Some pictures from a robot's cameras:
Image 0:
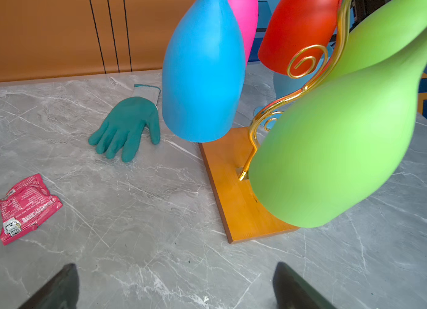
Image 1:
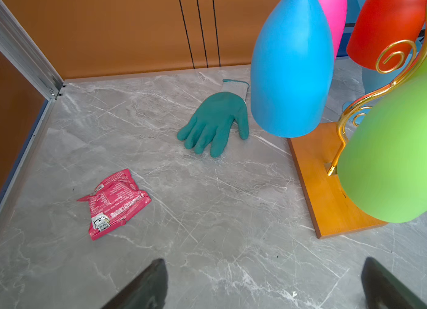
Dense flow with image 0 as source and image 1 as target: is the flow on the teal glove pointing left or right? right
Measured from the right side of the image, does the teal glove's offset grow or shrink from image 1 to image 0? grow
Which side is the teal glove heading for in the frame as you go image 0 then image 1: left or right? right
